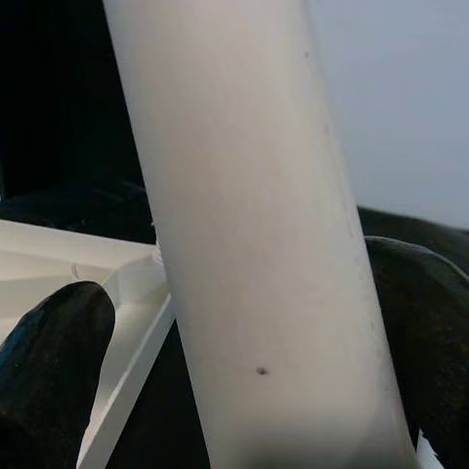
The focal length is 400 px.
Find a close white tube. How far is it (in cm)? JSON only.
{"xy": [279, 321], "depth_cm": 6.5}
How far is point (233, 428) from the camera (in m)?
0.071
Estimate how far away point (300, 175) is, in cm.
6.6
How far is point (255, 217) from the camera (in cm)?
6.6
